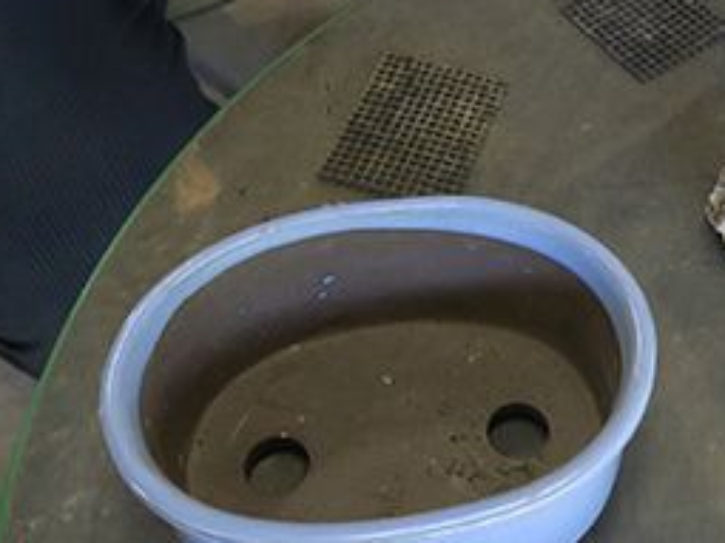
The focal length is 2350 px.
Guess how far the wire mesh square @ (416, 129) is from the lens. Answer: The camera is 988mm from the wire mesh square @ (416, 129).
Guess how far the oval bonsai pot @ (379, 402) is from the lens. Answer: The camera is 900mm from the oval bonsai pot @ (379, 402).
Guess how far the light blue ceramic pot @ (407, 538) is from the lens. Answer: The camera is 789mm from the light blue ceramic pot @ (407, 538).
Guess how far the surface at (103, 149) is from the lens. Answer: The camera is 1106mm from the surface at (103, 149).
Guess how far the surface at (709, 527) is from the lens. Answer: The camera is 863mm from the surface at (709, 527).
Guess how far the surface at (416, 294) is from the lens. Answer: The camera is 911mm from the surface at (416, 294).
